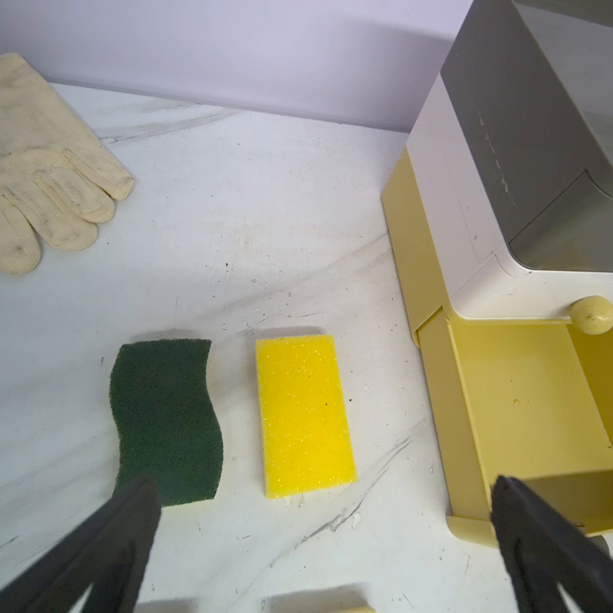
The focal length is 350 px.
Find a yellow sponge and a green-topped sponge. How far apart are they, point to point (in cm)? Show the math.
Yellow sponge: at (308, 452), depth: about 26.4 cm
Green-topped sponge: at (165, 418), depth: about 24.9 cm
Gap in the image plane: about 10.6 cm
Depth gap = 26.4 - 24.9 = 1.5 cm
Total distance = sqrt(gap in the image plane^2 + depth gap^2) = sqrt(10.6^2 + 1.5^2) = 10.7 cm
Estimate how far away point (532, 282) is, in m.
0.24
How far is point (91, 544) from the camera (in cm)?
7.0
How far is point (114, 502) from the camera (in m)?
0.08
